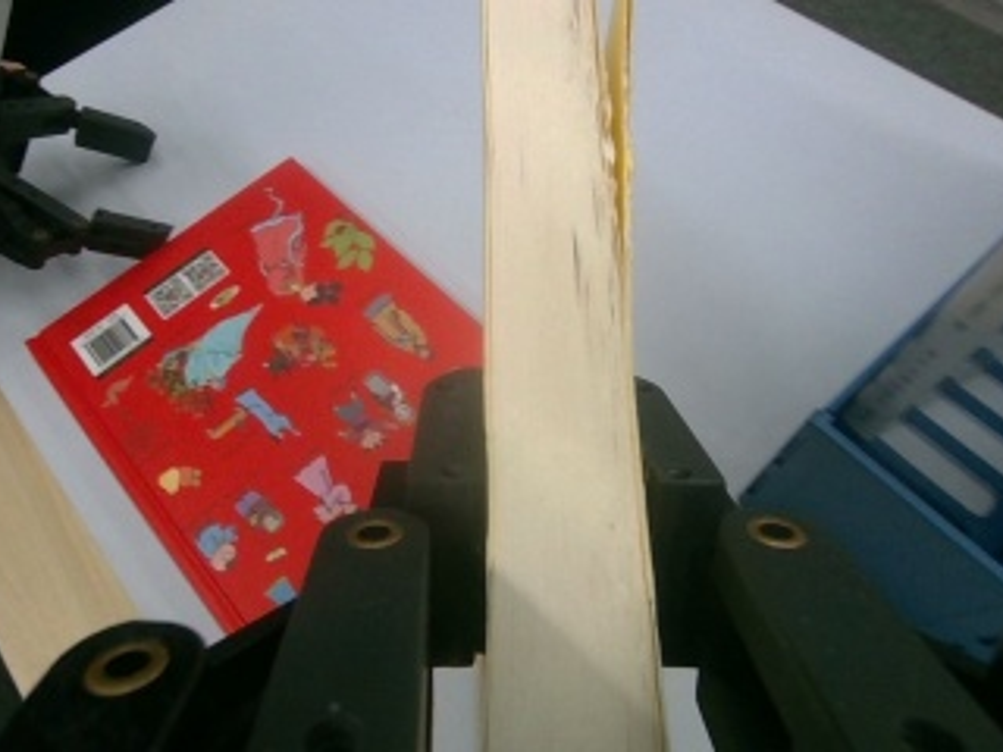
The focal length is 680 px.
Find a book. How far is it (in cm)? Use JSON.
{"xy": [249, 358], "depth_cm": 33.7}
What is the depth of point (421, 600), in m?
0.063
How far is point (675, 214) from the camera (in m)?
0.366
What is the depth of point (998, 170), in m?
0.362
